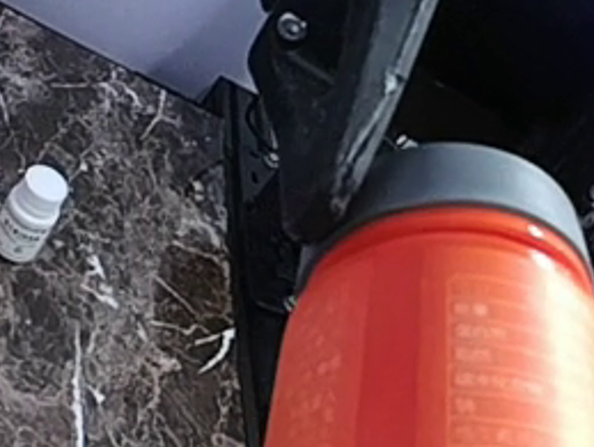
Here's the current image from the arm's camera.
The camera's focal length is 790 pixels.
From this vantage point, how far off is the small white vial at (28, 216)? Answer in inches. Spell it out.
eighteen inches
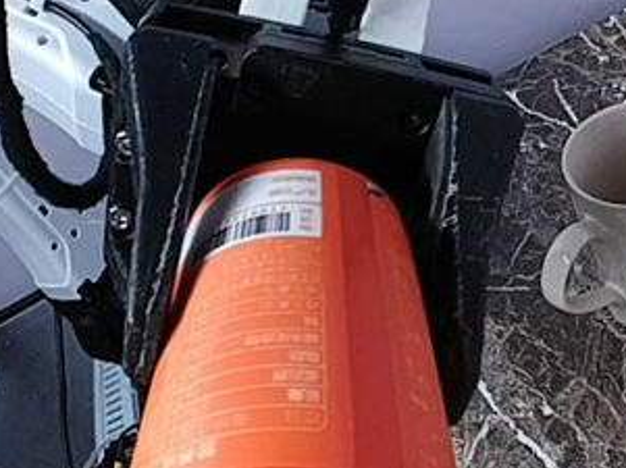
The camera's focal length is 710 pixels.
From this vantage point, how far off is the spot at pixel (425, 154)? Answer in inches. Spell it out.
seven inches
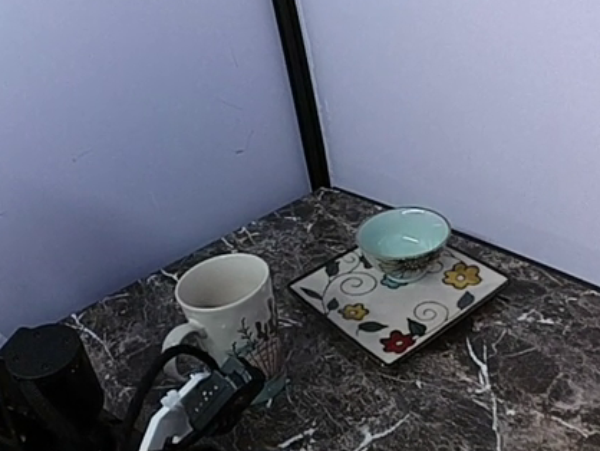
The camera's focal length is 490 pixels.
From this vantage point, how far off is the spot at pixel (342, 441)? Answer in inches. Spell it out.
seventeen inches
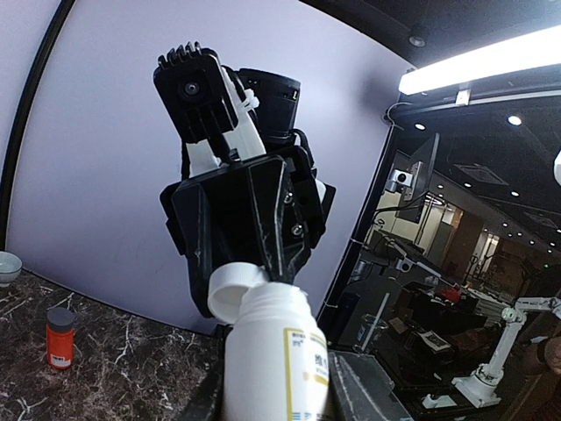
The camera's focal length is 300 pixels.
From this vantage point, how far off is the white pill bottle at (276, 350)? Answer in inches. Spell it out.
three inches
